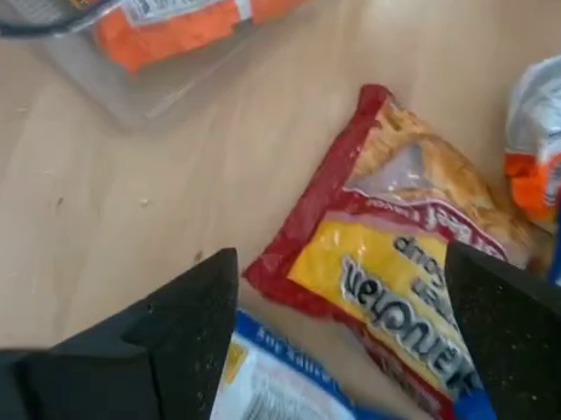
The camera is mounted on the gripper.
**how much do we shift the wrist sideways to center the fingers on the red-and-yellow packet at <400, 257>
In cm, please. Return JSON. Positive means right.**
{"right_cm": 2.9}

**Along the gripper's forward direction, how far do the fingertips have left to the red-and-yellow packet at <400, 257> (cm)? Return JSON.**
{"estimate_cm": 4.5}

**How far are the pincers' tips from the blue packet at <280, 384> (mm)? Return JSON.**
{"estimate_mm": 67}

